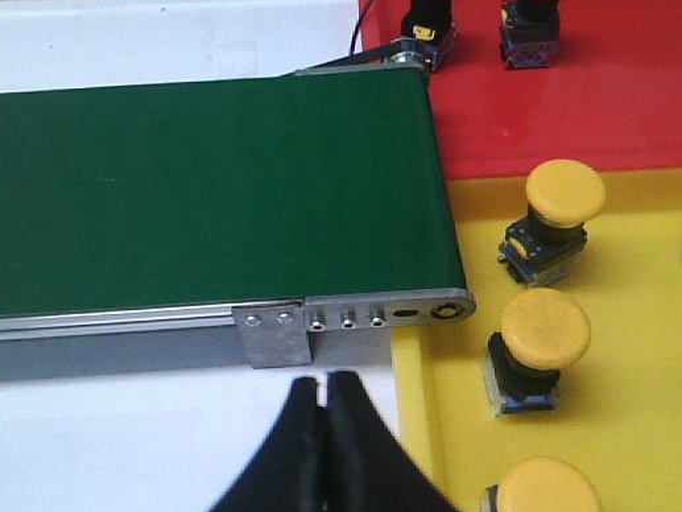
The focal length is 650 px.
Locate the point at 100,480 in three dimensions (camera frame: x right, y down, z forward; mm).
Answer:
(-121, 113, 328)

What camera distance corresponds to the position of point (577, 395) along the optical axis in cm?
34.6

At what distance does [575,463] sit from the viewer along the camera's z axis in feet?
1.074

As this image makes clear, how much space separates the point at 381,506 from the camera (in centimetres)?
7.5

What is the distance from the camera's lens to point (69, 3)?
1.751 ft

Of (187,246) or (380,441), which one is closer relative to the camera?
(380,441)

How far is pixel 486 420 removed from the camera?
13.36 inches

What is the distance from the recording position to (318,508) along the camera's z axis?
0.262 feet

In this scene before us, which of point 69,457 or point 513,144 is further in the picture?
point 513,144

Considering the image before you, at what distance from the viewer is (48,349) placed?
36.7 cm

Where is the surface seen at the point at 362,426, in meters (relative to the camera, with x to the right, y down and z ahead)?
(0.003, 0.025, 0.094)

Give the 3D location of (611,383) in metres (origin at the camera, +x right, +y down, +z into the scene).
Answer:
(0.142, 0.067, 0.349)

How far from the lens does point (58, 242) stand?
0.321m

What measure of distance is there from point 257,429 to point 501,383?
127 mm

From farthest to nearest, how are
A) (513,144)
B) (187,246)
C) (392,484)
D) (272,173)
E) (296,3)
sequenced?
(296,3) → (513,144) → (272,173) → (187,246) → (392,484)

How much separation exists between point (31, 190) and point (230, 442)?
0.168 m

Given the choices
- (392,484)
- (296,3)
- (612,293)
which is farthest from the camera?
(296,3)

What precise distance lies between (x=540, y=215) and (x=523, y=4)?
0.614ft

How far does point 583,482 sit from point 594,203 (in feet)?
0.438

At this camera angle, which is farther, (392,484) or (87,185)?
(87,185)

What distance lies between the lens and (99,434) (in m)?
0.341

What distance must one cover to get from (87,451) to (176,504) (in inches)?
2.20

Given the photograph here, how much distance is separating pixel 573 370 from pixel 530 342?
8.8cm
